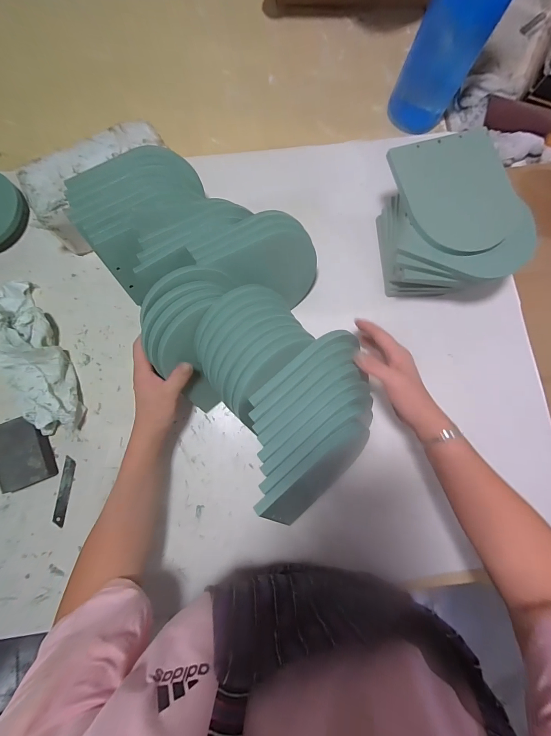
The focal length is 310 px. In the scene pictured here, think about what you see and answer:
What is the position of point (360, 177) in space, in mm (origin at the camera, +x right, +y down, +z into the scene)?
(154, -350, 565)

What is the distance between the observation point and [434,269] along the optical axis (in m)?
0.424

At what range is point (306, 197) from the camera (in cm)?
53.8

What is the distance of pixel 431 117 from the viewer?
0.575m

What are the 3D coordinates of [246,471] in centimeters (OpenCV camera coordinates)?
(-4.8, 16.3, 48.2)

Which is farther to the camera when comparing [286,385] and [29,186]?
[29,186]

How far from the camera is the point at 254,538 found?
0.467m

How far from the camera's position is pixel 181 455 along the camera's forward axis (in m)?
0.480

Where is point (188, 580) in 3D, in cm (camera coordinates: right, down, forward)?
(-12.9, 31.2, 44.7)

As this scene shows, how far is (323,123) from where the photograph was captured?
1.944 feet

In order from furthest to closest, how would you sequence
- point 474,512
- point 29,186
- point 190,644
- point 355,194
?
point 355,194 > point 29,186 > point 474,512 > point 190,644

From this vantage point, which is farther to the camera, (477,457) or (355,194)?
(355,194)

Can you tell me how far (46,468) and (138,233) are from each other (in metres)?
0.367

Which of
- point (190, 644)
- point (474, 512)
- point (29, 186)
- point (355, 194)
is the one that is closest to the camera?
point (190, 644)

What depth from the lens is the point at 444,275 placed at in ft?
1.398

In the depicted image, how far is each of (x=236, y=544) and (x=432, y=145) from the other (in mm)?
641

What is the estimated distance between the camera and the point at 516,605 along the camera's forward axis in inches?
12.11

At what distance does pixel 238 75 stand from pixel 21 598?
0.975 metres

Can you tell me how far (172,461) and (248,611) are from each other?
26.0cm

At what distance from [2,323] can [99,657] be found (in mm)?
440

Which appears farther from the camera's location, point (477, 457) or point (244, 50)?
point (244, 50)

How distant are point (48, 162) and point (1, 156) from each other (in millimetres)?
234

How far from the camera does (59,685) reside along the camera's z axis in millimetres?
218
